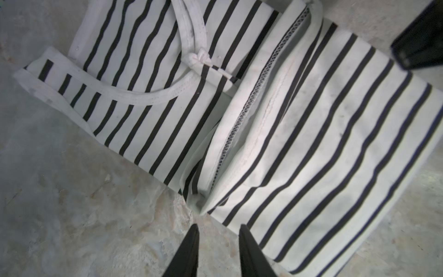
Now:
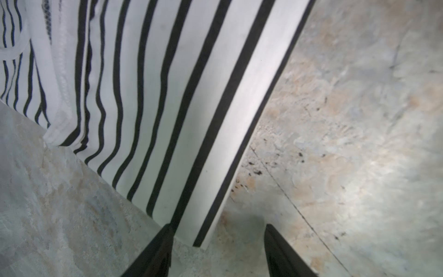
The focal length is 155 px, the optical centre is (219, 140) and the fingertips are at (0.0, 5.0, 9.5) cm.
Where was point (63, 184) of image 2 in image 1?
[119, 221]
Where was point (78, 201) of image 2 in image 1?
[134, 241]
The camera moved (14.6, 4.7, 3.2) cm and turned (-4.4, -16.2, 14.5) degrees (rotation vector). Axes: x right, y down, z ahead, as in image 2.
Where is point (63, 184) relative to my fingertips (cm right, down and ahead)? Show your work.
In image 1: (119, 221)
Lens distortion: small
With the camera's turn undone = (119, 221) rotated by (4.4, 16.2, -14.5) degrees = (193, 213)
Shift in x = 193 - 63 = 130 px
Pixels from centre = 193 - 219 = -26 px
Depth = (focal length · move right - pixels from centre · move ahead) / shift = (155 · 14.6 - (-26) · 3.2) / 130 = (2263 - (-83.2)) / 130 = 2346.2 / 130 = 18.0 cm
Right of the camera ≈ -18.1 cm
Down from the camera ≈ 4.7 cm
From the fingertips = (right, down, depth) - fingertips = (-18.1, 4.7, 18.0) - (0.0, 5.0, 9.5) = (-18.1, -0.3, 8.5) cm
Between the fingers? no
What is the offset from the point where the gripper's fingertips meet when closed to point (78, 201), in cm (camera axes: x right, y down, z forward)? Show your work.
In image 1: (134, 241)
Lens distortion: small
With the camera's turn undone = (134, 241) rotated by (4.4, 16.2, -14.5) degrees = (209, 228)
Shift in x = 209 - 78 = 131 px
Pixels from centre = 209 - 219 = -10 px
Depth = (focal length · move right - pixels from centre · move ahead) / shift = (155 · 14.6 - (-10) · 3.2) / 131 = (2263 - (-32)) / 131 = 2295 / 131 = 17.5 cm
Right of the camera ≈ -15.9 cm
Down from the camera ≈ 6.4 cm
From the fingertips = (right, down, depth) - fingertips = (-15.9, 6.4, 17.5) - (0.0, 5.0, 9.5) = (-15.9, 1.4, 8.0) cm
Between the fingers? no
